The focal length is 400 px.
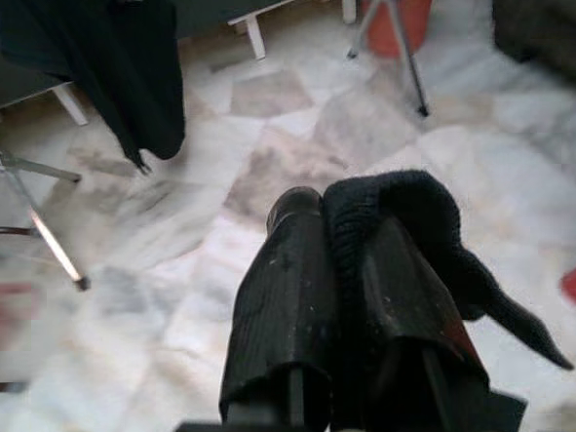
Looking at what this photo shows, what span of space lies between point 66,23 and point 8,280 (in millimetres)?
704

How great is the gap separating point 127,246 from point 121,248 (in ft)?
0.05

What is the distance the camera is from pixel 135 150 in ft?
3.00

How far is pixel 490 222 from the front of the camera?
87.2cm

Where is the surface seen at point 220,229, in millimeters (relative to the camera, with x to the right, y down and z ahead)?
(-170, 34, 984)

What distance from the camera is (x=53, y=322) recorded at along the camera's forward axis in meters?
0.93

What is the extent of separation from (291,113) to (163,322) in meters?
0.69

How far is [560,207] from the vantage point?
867mm

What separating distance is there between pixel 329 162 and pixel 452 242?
97.2 cm

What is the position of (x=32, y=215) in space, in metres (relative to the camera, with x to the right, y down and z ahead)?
(-0.590, -0.002, 0.888)

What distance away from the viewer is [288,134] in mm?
1135

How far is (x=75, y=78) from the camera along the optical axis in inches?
28.95

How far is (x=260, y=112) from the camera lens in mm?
1216

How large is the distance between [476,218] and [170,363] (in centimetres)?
73.8

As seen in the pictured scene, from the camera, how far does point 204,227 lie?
3.276 feet

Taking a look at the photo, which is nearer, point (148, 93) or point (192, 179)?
point (148, 93)

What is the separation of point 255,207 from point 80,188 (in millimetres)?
580

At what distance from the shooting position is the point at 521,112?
101.4 centimetres

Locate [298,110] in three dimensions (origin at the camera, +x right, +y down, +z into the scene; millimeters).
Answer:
(33, -321, 1188)

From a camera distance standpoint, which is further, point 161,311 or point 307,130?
point 307,130

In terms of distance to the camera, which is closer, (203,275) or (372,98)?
(203,275)
